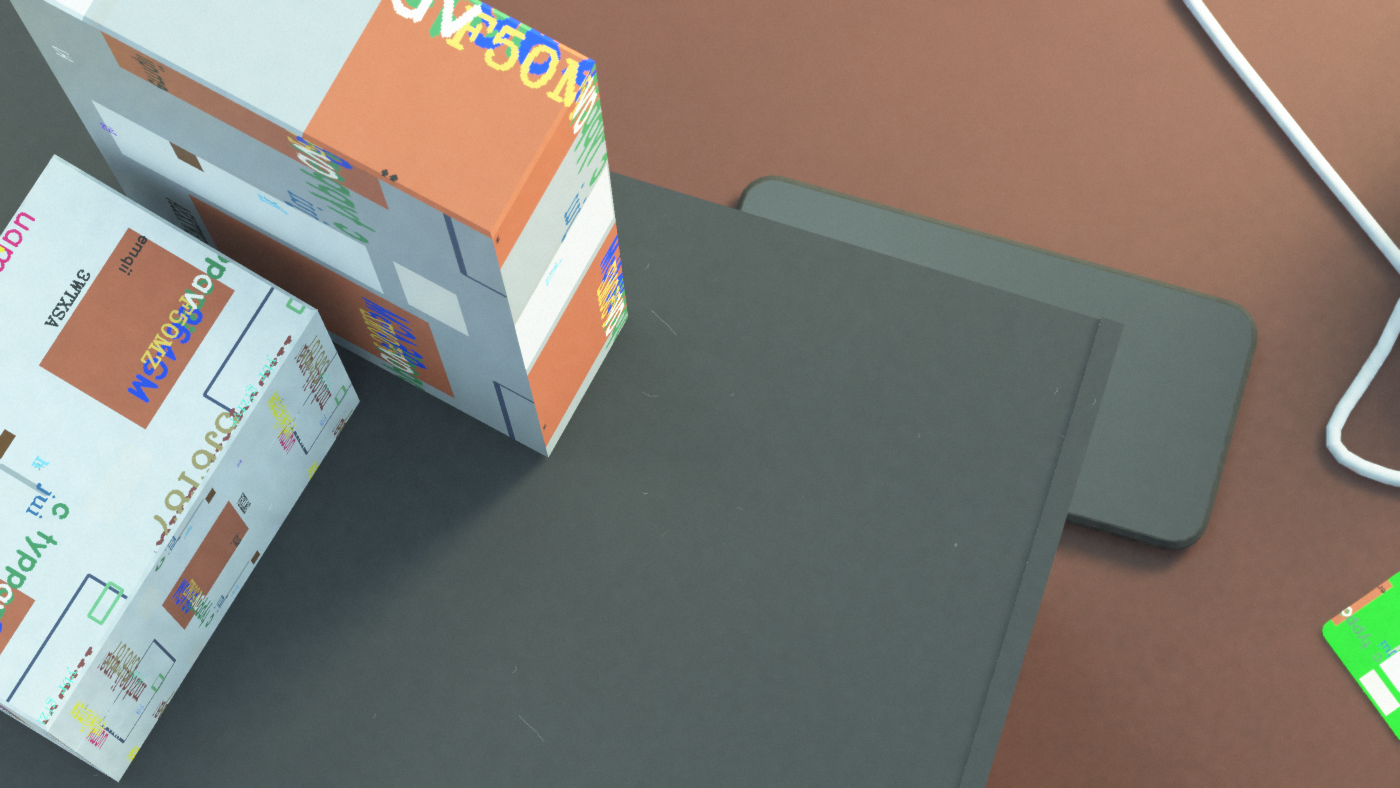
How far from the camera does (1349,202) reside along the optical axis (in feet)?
3.85

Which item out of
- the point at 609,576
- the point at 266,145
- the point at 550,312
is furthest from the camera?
the point at 609,576

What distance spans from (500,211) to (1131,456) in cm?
52.9

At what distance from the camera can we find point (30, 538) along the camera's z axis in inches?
29.40

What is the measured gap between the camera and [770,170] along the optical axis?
1.18 metres

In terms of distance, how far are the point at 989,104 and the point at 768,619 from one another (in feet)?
1.27

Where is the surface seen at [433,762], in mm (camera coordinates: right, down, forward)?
(-56, 78, 824)

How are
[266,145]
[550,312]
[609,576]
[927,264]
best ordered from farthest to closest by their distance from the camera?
[927,264] → [609,576] → [550,312] → [266,145]

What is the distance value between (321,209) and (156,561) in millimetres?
84

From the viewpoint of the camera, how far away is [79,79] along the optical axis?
713 millimetres

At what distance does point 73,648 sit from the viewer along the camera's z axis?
74.2 centimetres

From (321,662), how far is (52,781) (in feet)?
0.20

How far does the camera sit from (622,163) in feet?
3.88

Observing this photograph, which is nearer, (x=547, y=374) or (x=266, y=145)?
(x=266, y=145)

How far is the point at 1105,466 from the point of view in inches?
45.41

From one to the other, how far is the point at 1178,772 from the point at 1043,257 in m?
0.16

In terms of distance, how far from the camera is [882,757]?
82.3 centimetres

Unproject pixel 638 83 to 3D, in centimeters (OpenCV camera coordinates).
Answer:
(-1.9, -9.5, 118.8)

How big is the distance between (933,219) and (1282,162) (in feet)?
0.35

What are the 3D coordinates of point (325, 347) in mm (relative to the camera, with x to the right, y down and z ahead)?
(-75, -9, 781)

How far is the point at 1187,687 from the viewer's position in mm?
1148

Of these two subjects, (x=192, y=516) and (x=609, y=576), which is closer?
(x=192, y=516)

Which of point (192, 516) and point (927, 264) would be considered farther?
point (927, 264)
